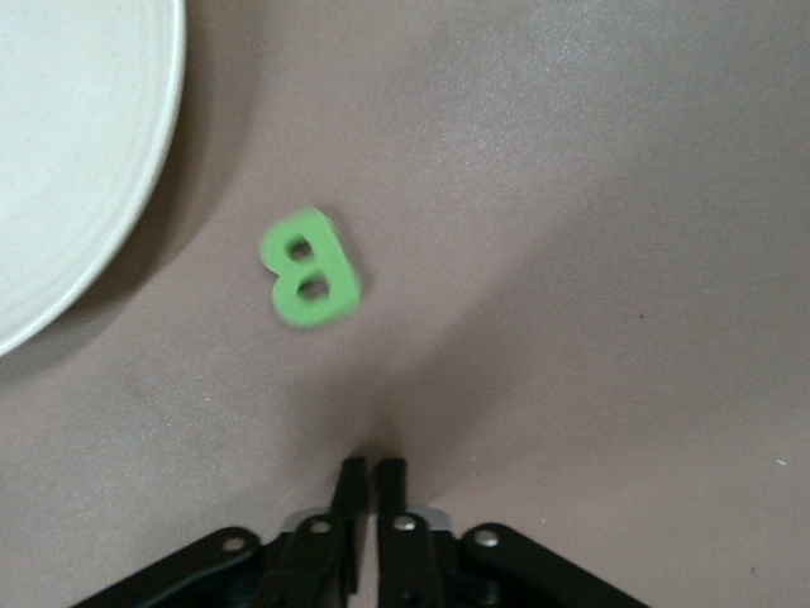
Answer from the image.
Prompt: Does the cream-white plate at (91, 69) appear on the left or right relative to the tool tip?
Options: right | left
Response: left

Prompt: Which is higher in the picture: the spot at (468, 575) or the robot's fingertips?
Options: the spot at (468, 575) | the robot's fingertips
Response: the robot's fingertips

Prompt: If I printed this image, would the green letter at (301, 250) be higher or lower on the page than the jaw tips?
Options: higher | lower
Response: higher

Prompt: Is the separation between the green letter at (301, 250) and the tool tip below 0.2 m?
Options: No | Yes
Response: Yes

